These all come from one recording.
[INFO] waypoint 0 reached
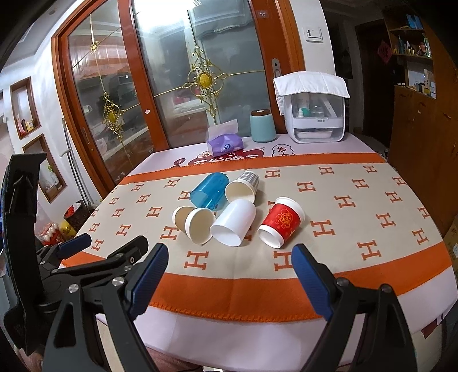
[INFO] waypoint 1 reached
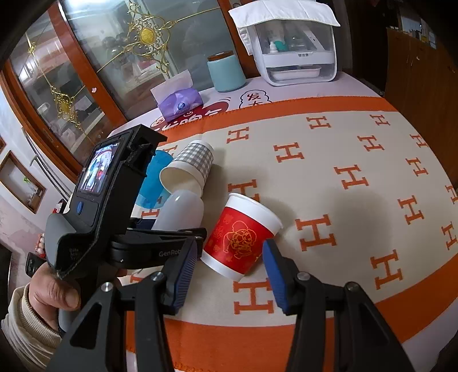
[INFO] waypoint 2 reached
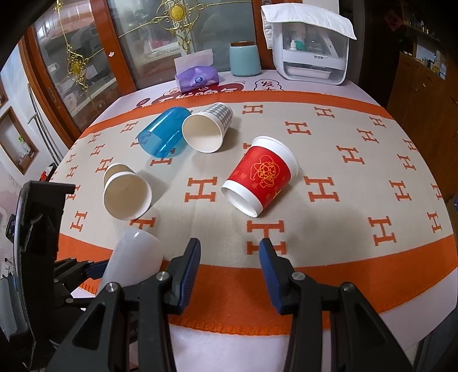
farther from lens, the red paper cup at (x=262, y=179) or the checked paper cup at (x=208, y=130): checked paper cup
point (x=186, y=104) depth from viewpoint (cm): 42.3
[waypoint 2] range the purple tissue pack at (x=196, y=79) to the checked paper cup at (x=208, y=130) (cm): 34.0
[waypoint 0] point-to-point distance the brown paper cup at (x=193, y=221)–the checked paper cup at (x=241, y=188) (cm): 13.8
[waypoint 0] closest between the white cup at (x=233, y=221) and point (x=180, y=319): point (x=180, y=319)
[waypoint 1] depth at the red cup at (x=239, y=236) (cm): 16.0
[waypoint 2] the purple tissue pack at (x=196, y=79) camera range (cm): 45.9
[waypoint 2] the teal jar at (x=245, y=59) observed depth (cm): 45.6
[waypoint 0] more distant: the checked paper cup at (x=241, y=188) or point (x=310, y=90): point (x=310, y=90)
